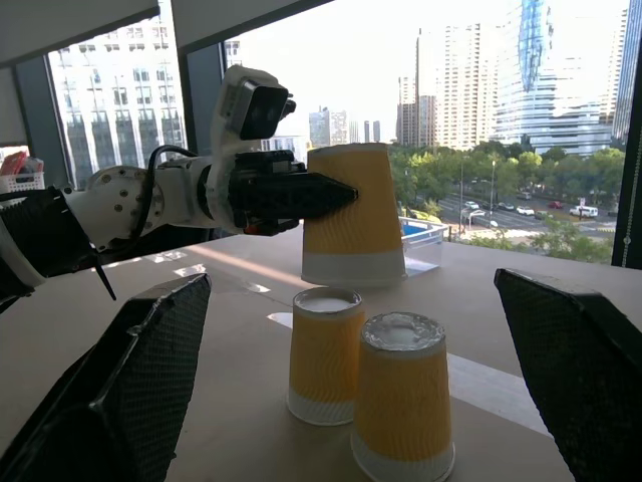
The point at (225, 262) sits 28.1in from the camera.
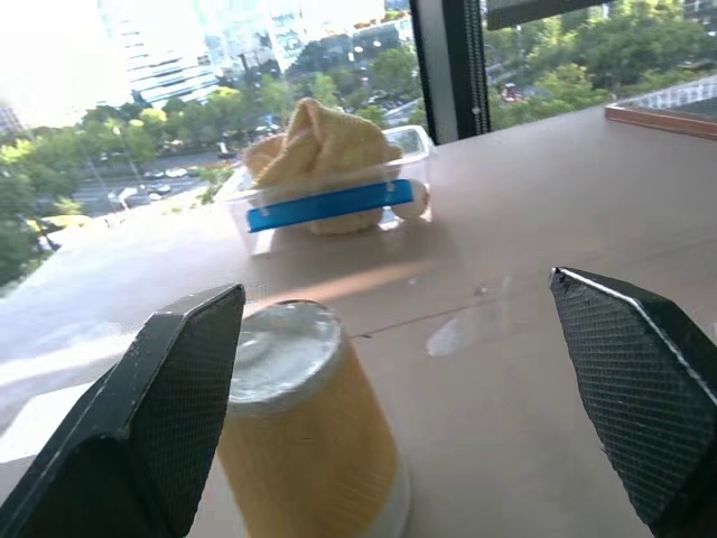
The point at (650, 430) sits 2.7in from the camera.
